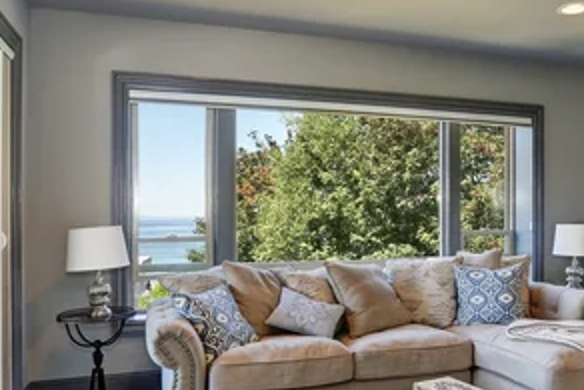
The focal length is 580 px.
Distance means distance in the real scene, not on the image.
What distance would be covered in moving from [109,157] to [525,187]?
10.5ft

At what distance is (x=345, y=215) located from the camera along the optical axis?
460 cm

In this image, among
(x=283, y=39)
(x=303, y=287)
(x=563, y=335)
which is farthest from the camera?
(x=283, y=39)

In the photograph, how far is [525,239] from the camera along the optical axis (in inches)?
182

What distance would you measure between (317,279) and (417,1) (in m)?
1.75

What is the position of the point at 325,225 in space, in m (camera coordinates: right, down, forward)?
(0.27, 0.24, 4.54)

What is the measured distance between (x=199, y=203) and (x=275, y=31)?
1.28 meters

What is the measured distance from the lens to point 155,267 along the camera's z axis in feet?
13.0

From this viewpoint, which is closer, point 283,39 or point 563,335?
point 563,335

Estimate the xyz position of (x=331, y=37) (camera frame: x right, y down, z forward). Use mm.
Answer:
(288, -1116, 4096)

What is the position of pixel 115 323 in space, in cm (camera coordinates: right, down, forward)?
(-107, 79, 364)

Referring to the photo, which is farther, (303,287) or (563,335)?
(303,287)

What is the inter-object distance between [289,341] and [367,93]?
2.00 m

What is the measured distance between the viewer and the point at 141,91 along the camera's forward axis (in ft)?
12.5

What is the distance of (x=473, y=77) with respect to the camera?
14.6 ft

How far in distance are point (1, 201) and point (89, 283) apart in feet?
2.78

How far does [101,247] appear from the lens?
326 centimetres

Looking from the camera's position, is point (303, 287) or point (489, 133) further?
point (489, 133)

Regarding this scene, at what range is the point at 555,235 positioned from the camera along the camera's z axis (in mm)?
4506

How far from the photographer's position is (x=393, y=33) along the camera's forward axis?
398 cm

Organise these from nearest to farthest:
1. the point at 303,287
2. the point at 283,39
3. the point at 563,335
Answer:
the point at 563,335
the point at 303,287
the point at 283,39

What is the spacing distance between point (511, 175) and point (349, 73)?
5.61 ft

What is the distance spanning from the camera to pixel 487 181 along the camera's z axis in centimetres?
471
